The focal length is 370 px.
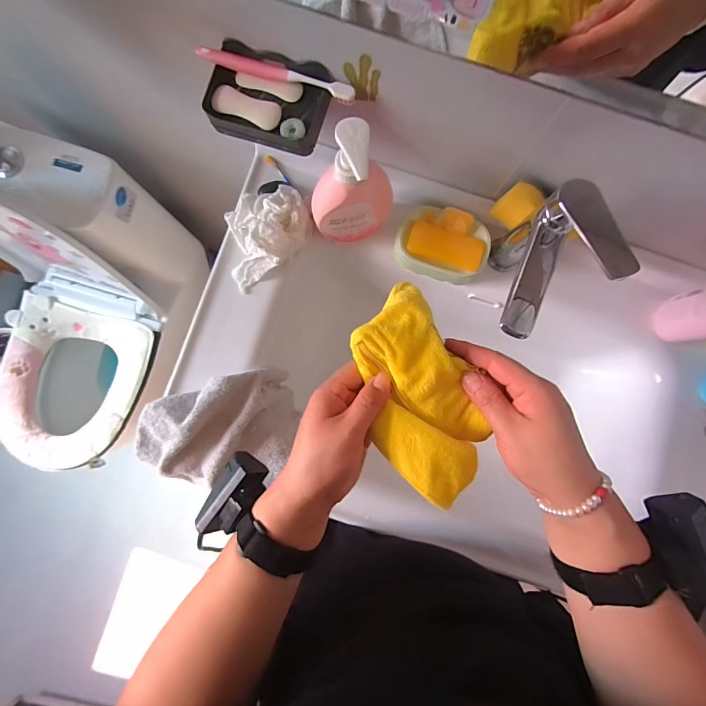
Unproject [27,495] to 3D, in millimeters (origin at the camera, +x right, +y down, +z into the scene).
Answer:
(-1257, 550, 1422)

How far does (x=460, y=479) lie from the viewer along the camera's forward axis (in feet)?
0.98

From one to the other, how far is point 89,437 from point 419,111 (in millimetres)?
1130

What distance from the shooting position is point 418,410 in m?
0.31

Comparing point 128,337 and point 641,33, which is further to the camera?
point 128,337

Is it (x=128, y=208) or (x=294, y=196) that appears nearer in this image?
(x=294, y=196)

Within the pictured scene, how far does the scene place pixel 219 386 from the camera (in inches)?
19.49

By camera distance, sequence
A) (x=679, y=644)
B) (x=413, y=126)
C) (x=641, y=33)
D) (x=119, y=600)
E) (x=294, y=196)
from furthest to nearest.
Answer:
(x=119, y=600)
(x=294, y=196)
(x=413, y=126)
(x=641, y=33)
(x=679, y=644)

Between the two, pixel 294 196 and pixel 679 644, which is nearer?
pixel 679 644

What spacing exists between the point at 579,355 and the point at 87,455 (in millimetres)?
1205

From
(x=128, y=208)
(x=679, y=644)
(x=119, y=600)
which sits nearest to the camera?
(x=679, y=644)

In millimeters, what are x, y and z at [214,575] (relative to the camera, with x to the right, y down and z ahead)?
(-113, 182, 301)

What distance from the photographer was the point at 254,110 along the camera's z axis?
437mm

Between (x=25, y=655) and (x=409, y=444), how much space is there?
6.942 feet

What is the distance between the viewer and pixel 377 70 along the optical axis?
396 millimetres

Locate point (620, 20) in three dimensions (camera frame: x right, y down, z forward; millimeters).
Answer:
(227, -282, 312)

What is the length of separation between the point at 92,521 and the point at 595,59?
1931 millimetres

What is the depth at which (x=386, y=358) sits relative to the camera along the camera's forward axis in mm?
301

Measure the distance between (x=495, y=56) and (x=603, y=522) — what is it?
405mm

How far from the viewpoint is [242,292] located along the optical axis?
0.55 meters

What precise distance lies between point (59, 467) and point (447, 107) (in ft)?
3.97

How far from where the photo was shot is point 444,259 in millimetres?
536

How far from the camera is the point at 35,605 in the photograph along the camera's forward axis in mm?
1480
